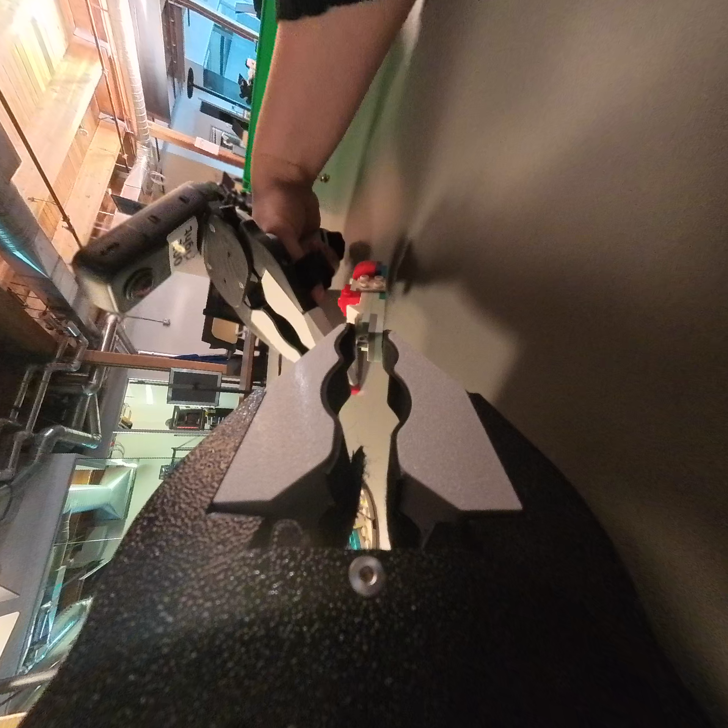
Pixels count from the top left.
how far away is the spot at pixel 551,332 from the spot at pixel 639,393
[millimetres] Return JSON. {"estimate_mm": 30}
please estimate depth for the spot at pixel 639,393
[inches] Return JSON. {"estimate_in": 3.1}
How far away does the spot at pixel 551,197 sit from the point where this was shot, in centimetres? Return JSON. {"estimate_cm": 10.7}
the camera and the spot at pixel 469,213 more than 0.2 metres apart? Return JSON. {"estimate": false}
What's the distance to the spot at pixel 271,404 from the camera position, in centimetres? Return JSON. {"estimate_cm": 9.0}
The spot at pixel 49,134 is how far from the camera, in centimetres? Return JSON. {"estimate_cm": 388.8}
